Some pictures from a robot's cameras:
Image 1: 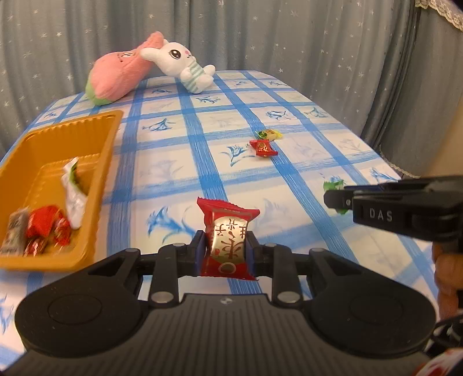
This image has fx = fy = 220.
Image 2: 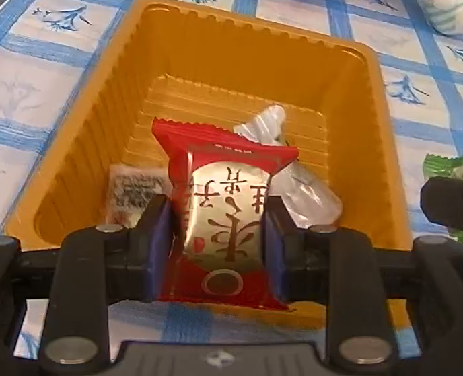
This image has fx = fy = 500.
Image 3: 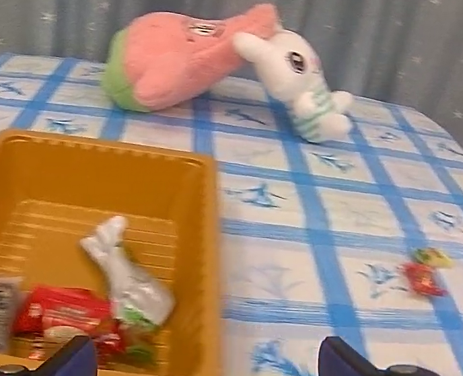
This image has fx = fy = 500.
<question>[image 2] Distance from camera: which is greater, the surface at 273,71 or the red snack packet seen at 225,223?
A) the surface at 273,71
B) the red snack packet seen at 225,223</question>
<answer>A</answer>
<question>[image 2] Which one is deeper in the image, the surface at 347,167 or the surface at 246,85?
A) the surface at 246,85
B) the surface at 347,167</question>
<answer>A</answer>
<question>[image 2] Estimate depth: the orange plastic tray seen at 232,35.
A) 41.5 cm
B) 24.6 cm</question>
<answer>A</answer>
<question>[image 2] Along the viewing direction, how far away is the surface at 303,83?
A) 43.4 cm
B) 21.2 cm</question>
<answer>A</answer>
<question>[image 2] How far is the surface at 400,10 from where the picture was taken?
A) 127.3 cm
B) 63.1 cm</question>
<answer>B</answer>
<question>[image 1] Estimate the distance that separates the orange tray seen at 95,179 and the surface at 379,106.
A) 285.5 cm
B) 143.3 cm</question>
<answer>B</answer>
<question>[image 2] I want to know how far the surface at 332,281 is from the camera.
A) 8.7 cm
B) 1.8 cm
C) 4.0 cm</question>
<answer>A</answer>
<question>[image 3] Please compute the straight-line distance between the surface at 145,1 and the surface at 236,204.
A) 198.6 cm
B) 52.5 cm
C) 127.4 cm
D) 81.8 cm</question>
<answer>B</answer>
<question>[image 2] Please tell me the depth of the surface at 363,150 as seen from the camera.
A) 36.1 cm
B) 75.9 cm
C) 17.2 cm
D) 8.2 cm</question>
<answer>A</answer>
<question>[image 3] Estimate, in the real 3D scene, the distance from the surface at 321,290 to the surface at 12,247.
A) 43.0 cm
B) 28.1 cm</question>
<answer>B</answer>
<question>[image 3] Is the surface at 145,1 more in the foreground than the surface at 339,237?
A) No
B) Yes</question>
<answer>A</answer>
